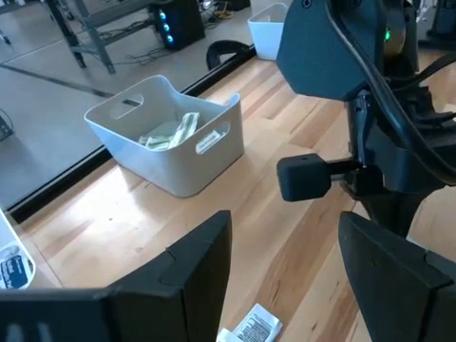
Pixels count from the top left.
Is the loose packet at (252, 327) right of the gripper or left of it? left
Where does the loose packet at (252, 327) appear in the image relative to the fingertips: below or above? below
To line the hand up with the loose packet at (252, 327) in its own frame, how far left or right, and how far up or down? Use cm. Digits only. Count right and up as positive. [-1.8, -15.2]
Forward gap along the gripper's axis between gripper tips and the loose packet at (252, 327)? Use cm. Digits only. 10.0
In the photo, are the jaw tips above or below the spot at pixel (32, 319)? above
